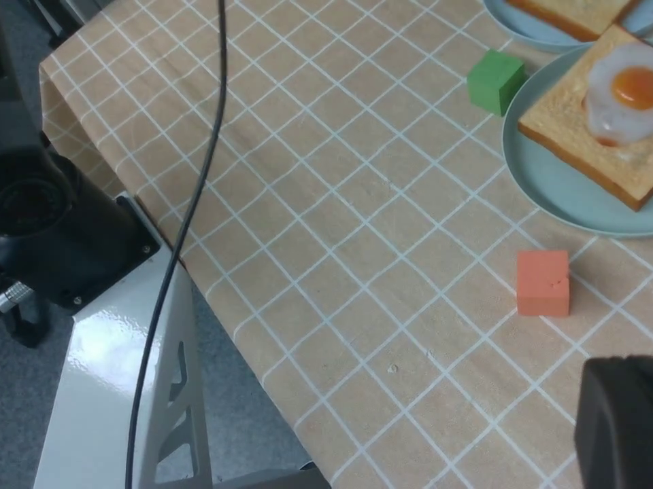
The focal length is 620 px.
1. If a laser dot intended for the green cube at (496,77) fell on the toast at (628,168), would the dot be off to the right or left of where it should be?
right
2. Would a coin placed midway between the toast at (628,168) and the green cube at (496,77) be on the right of the green cube at (496,77) in the photo?
yes
